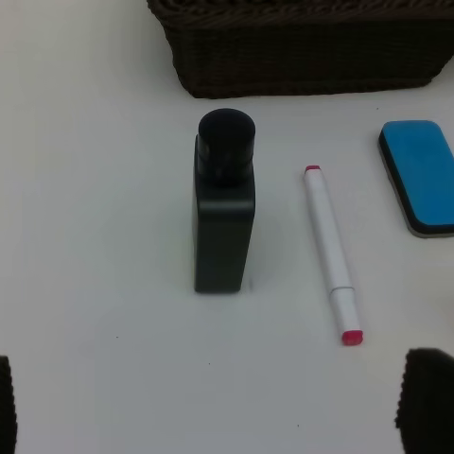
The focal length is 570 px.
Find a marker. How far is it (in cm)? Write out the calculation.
Pixel: (332, 253)
Edge pixels: (320, 259), (343, 253)
Size in pixels = sqrt((343 - 320)^2 + (259 - 253)^2) = 24 px
Actual size: about 1.7 cm
Depth = focal length * actual size / size in pixels = 570 * 1.7 / 24 = 40.4 cm
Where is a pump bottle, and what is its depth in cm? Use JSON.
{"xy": [223, 216], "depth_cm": 33.3}
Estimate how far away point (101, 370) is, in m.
0.378
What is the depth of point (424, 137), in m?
0.483
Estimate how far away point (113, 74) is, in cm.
55.0
